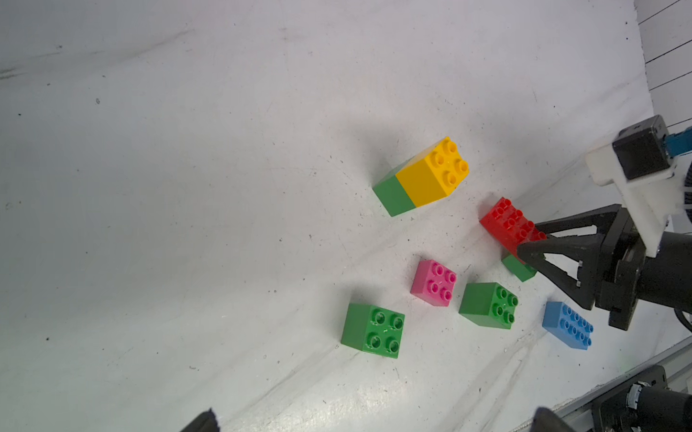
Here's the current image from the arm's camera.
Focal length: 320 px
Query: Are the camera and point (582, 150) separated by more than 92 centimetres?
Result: no
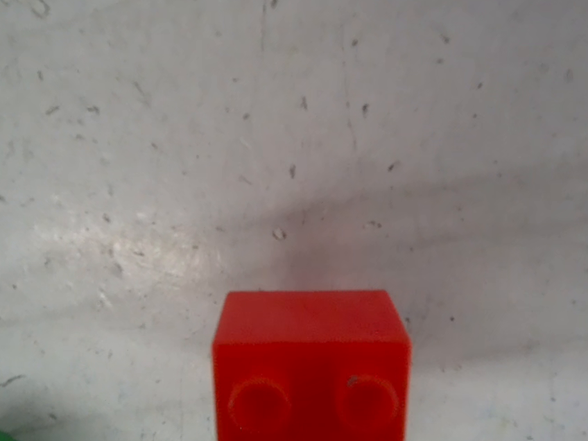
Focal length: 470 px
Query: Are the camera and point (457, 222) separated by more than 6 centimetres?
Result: yes
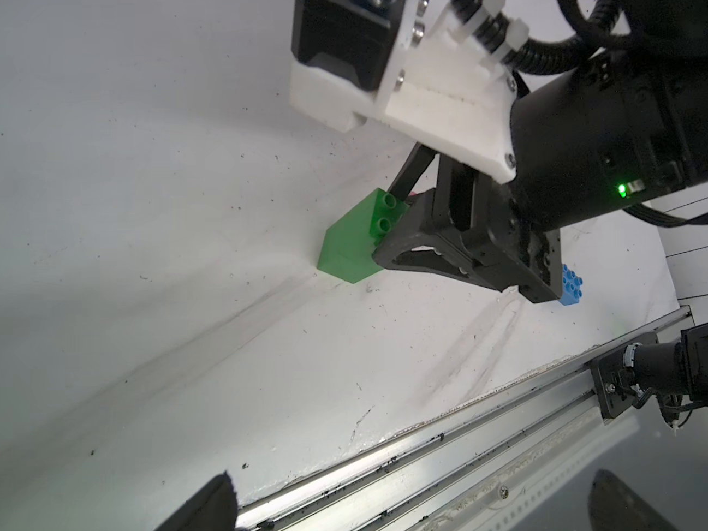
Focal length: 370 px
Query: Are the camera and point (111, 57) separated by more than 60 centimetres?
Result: no
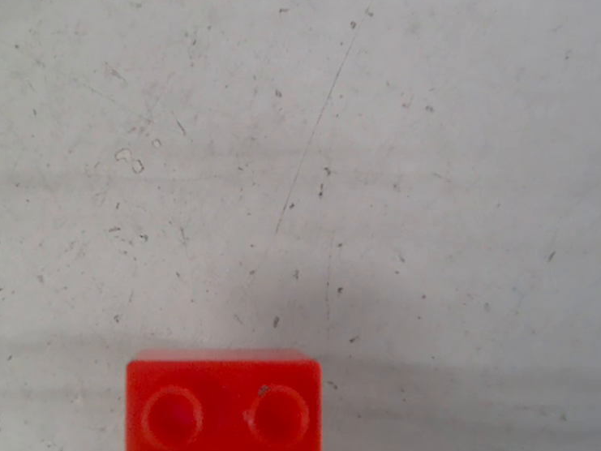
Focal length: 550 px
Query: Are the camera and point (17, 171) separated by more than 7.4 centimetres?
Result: yes
